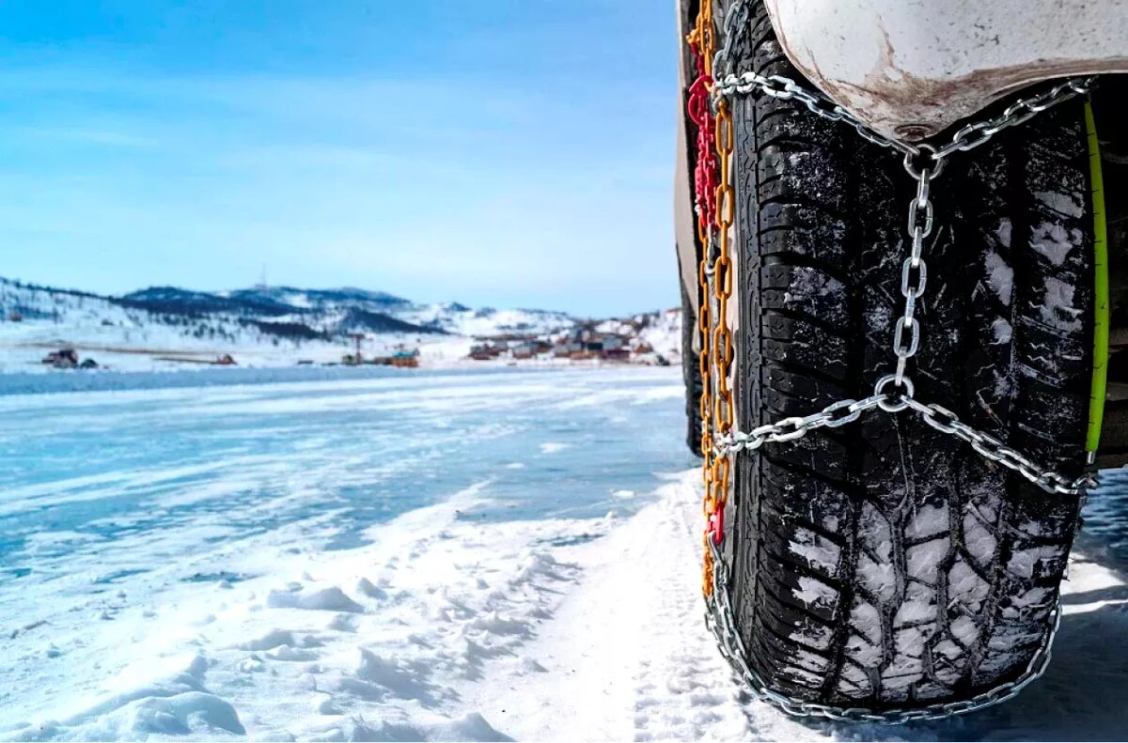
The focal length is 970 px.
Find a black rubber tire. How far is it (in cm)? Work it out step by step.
Location: (690, 375)
Opposite edges: (683, 285), (697, 456)
Span in pixels = sqrt((697 - 683)^2 + (456 - 285)^2) = 172 px
Actual span: about 33.2 cm
Depth = focal length * actual span / span in pixels = 970 * 33.2 / 172 = 187.2 cm
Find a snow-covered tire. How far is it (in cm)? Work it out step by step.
Location: (885, 487)
Opposite edges: (760, 8), (890, 707)
Span in pixels = sqrt((890 - 760)^2 + (707 - 8)^2) = 711 px
Actual span: about 50.7 cm
Depth = focal length * actual span / span in pixels = 970 * 50.7 / 711 = 69.2 cm
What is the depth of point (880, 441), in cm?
68.4
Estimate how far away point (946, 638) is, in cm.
72.4
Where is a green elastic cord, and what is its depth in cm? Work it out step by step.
Location: (1099, 287)
Opposite edges: (1088, 105), (1095, 450)
Span in pixels = sqrt((1095 - 1088)^2 + (450 - 105)^2) = 345 px
Actual span: about 24.4 cm
Depth = focal length * actual span / span in pixels = 970 * 24.4 / 345 = 68.6 cm
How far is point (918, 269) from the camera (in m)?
0.668
